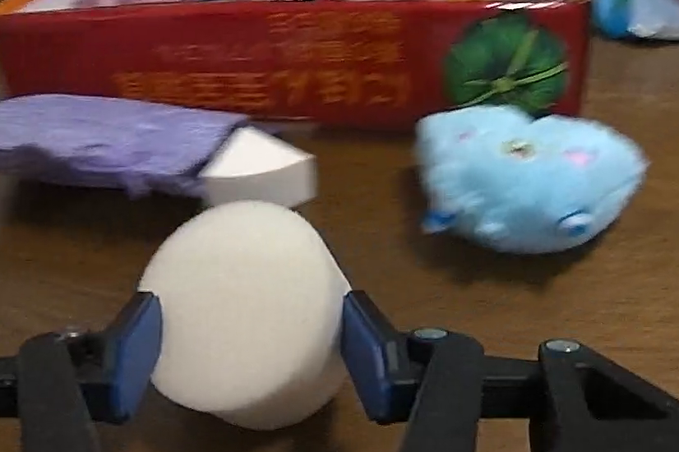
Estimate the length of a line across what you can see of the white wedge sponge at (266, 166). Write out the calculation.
True size ≈ 4.7 cm
Endpoints: (206, 165), (317, 168)
Size in the image = √((317 − 206)² + (168 − 165)²) = 111 px
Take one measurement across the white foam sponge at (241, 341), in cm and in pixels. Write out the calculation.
True size ≈ 5.2 cm
Endpoints: (238, 426), (248, 202)
Size in the image = √((248 − 238)² + (426 − 202)²) = 224 px
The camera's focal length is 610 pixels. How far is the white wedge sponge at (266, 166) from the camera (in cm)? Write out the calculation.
Distance = focal length × true size ÷ size in the image = 610 × 4.7 ÷ 111 = 25.8 cm
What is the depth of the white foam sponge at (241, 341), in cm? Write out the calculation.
Distance = focal length × true size ÷ size in the image = 610 × 5.2 ÷ 224 = 14.2 cm
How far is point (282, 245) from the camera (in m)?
0.135
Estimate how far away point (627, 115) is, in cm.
28.2
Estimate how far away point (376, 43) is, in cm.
27.1
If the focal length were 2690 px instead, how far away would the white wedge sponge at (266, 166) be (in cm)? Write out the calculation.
Distance = focal length × true size ÷ size in the image = 2690 × 4.7 ÷ 111 = 113.9 cm
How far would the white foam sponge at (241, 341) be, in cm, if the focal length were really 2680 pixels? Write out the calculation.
Distance = focal length × true size ÷ size in the image = 2680 × 5.2 ÷ 224 = 62.2 cm
